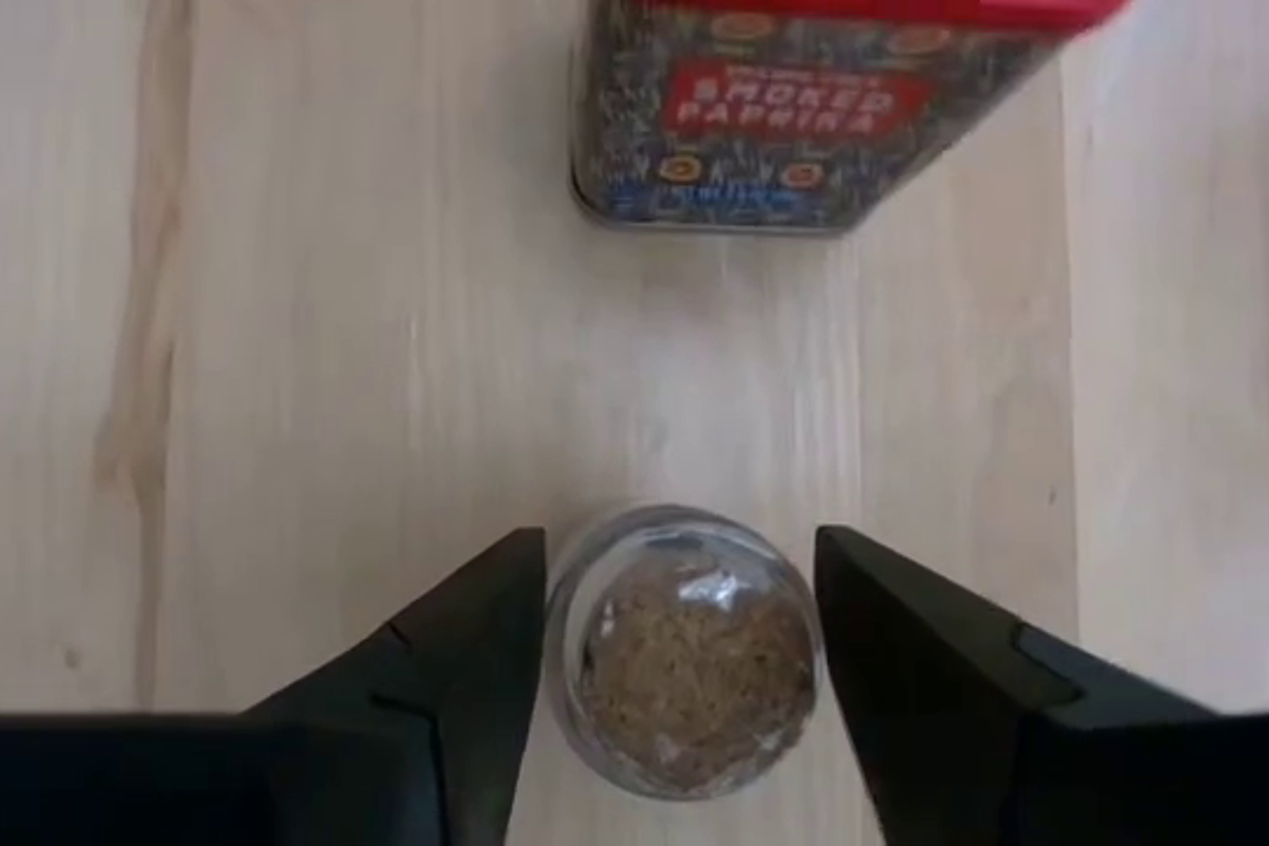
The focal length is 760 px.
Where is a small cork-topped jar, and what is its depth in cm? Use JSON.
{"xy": [685, 647], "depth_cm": 9.7}
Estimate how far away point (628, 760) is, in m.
0.097
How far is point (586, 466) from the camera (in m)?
0.154
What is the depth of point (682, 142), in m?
0.120
